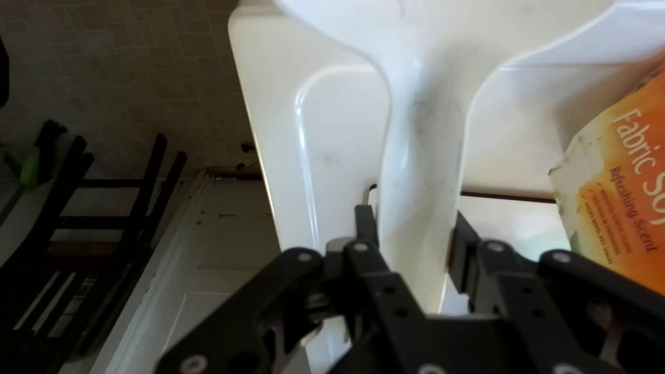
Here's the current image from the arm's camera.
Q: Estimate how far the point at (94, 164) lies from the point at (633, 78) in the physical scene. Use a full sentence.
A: The distance from the point at (633, 78) to the point at (94, 164) is 1.84 m.
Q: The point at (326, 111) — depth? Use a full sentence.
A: The distance between the camera and the point at (326, 111) comes out to 0.28 m.
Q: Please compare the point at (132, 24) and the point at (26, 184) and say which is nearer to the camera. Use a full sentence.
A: Depth-wise, of the point at (132, 24) and the point at (26, 184), the nearer is the point at (132, 24).
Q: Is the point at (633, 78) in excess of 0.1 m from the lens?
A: Yes.
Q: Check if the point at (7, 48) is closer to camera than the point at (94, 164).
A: Yes.
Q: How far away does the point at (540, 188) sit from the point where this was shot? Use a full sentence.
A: The camera is separated from the point at (540, 188) by 0.31 m.
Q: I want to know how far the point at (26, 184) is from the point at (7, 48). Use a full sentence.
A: The direct distance between the point at (26, 184) and the point at (7, 48) works out to 0.50 m.
